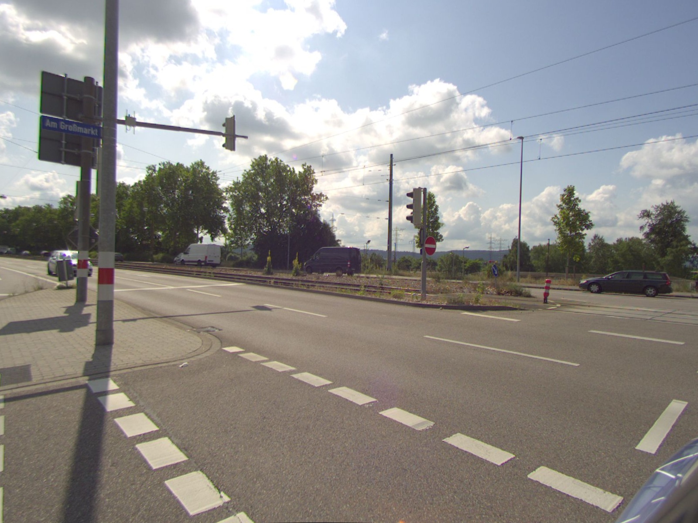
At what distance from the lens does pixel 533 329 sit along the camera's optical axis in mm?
8663

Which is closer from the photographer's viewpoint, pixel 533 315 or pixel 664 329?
pixel 664 329

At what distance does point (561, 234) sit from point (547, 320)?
30.9m

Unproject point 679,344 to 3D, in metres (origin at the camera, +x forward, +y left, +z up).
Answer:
(7.50, -5.83, -1.35)

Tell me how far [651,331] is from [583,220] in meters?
30.0

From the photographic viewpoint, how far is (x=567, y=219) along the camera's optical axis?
37.2 metres

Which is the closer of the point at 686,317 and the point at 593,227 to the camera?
the point at 686,317

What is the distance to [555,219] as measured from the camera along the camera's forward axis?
122ft

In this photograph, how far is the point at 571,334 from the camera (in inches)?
322

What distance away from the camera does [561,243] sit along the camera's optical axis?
122 ft

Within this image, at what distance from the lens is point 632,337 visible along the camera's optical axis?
8064 millimetres

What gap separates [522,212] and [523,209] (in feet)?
0.82

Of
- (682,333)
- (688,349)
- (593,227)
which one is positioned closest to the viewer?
(688,349)

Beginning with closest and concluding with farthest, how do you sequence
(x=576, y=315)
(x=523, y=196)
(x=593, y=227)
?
(x=576, y=315) < (x=593, y=227) < (x=523, y=196)

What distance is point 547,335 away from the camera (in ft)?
26.8

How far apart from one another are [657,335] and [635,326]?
41.9 inches

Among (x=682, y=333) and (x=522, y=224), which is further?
(x=522, y=224)

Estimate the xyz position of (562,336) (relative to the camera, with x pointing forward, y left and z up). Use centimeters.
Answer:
(801, -417, -131)

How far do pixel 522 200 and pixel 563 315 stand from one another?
29396 mm

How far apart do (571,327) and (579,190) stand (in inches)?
1264

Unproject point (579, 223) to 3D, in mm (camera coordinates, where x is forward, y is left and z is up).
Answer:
(34939, -19516, 2953)

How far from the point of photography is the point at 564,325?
30.4ft

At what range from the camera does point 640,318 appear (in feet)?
34.9
